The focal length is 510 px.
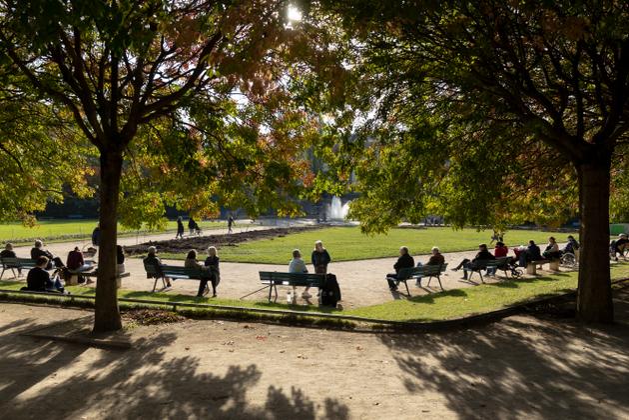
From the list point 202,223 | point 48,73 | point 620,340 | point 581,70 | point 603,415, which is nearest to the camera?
point 603,415

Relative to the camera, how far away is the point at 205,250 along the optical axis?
2708 cm

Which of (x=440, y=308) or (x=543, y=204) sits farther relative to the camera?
(x=543, y=204)

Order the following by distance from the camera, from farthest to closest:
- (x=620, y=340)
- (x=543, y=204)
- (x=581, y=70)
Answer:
1. (x=543, y=204)
2. (x=581, y=70)
3. (x=620, y=340)

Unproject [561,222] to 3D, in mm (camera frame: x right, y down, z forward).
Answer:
(9138, 462, 18859)

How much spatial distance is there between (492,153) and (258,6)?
265 inches

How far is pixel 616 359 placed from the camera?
25.0 feet

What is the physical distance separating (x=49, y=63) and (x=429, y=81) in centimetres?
859

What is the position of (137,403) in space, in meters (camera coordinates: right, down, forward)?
(-2.11, 2.30, 6.07)

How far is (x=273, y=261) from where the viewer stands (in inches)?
845

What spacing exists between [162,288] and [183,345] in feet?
22.1

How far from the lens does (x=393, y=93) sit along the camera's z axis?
10.5 metres

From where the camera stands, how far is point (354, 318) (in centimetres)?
999

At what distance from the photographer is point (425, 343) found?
28.4 ft

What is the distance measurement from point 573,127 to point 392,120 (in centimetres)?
607

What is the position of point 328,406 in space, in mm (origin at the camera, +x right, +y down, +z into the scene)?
(167, 2261, 5879)

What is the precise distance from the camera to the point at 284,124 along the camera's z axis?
11414mm

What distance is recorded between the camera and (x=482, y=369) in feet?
23.7

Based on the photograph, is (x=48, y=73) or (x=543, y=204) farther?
(x=543, y=204)

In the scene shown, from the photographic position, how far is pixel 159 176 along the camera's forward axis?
12.6 meters

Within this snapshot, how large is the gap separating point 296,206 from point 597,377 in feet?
21.2

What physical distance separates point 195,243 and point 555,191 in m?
19.8

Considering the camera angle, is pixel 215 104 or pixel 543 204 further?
pixel 543 204
